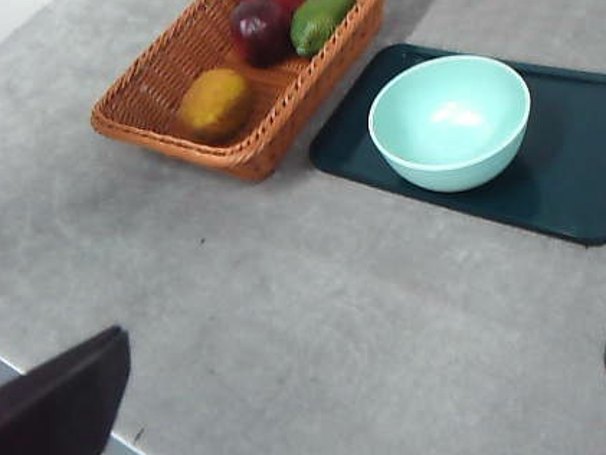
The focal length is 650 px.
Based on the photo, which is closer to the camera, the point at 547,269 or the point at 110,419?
the point at 110,419

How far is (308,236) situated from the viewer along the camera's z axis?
0.514 metres

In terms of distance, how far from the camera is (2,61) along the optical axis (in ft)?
2.732

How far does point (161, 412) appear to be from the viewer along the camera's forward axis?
46.4 cm

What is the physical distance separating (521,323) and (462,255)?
0.220ft

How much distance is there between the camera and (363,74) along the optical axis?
1.993 ft

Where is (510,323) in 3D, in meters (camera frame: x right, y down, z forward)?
(0.135, 0.063, 0.418)

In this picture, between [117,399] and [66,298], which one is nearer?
[117,399]

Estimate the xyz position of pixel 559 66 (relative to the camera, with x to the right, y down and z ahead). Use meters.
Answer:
(0.220, -0.138, 0.536)

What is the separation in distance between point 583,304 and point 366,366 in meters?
0.147

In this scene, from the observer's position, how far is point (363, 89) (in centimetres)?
59.5

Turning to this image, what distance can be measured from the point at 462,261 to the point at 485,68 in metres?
0.154

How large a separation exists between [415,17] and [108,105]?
1.005 feet

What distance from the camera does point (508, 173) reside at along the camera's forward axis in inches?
19.13

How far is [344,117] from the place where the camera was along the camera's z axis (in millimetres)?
581

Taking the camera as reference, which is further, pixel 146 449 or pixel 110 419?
pixel 146 449

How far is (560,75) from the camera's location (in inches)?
20.64

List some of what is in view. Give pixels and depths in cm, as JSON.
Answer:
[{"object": "golden oval fruit", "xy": [216, 102], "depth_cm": 55.5}, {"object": "basket", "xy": [169, 85], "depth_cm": 64.1}, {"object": "mint-teal bowl", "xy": [448, 120], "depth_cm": 52.1}, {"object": "green fruit", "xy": [320, 19], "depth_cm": 58.7}, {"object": "plate", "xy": [585, 149], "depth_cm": 47.6}, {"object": "dark red-purple fruit", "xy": [262, 28], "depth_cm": 60.4}]
